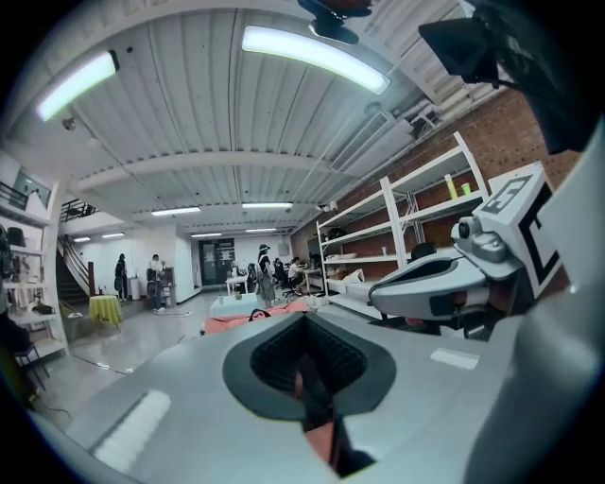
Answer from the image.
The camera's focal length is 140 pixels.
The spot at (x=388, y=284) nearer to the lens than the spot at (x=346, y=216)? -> Yes.
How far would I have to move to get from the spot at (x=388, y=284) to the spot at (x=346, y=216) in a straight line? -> Approx. 2.80 meters.
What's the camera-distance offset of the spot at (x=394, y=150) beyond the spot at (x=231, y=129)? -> Approx. 0.26 meters.
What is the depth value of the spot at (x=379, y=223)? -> Approx. 2.50 meters.
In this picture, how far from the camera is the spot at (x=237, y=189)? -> Approx. 3.14 meters.
